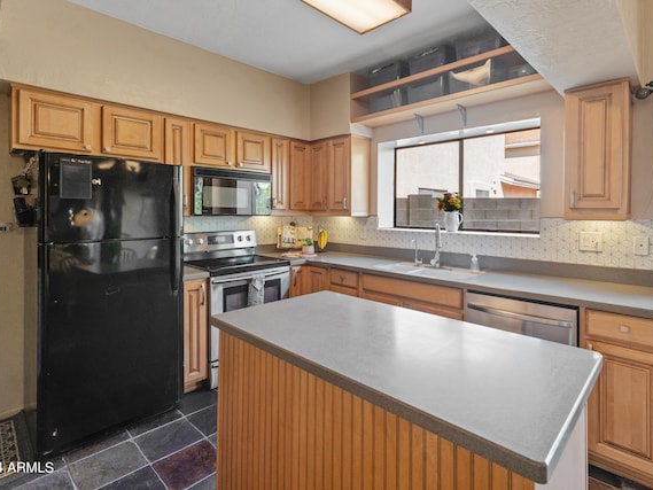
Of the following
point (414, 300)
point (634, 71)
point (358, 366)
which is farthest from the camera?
point (414, 300)

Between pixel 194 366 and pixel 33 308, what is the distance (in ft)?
3.65

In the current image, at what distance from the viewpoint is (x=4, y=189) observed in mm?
2589

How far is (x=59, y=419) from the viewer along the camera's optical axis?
2163mm

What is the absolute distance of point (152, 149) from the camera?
113 inches

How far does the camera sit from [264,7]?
247cm

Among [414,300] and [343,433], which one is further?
[414,300]

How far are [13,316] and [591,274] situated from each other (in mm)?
3963

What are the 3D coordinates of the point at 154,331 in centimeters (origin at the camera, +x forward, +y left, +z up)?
(252, 113, -57)

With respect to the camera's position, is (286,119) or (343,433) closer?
(343,433)

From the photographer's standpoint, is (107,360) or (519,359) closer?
(519,359)

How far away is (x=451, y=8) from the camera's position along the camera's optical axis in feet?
7.92

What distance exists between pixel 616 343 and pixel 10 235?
12.4ft

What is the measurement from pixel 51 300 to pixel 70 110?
4.13 ft

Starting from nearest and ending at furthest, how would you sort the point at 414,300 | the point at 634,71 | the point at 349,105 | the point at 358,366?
the point at 358,366, the point at 634,71, the point at 414,300, the point at 349,105

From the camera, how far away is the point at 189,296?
2.84m

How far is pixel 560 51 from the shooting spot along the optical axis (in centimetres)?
173

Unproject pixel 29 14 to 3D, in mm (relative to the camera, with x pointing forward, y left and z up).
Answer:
(2322, 1781, 1386)

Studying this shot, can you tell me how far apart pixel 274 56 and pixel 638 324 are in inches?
125

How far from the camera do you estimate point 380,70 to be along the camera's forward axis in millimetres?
3325

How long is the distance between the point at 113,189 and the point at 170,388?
53.8 inches

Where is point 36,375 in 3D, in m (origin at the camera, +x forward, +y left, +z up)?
(2.15, 1.61, -0.73)

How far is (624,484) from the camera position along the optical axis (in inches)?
73.7
